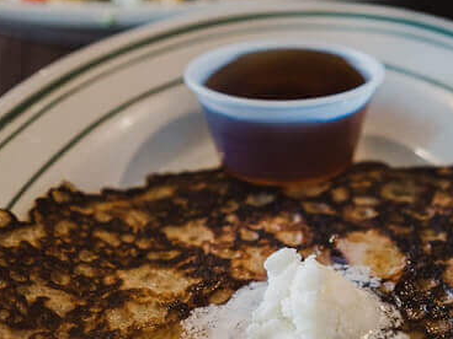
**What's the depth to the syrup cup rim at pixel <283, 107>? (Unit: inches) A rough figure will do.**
The camera is 13 in from the syrup cup rim at pixel <283, 107>.

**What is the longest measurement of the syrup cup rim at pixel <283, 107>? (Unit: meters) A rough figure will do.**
0.06 m.

